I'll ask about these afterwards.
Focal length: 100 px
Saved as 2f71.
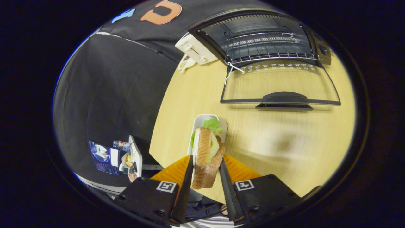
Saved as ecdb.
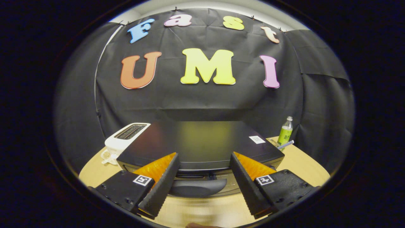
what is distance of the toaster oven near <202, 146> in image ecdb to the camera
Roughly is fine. The depth is 19 centimetres.
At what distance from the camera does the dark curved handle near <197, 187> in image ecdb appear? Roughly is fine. Around 10 centimetres.
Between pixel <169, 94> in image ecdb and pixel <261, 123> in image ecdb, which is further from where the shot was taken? I think pixel <261, 123> in image ecdb.
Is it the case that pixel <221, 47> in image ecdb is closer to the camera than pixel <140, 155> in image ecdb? no
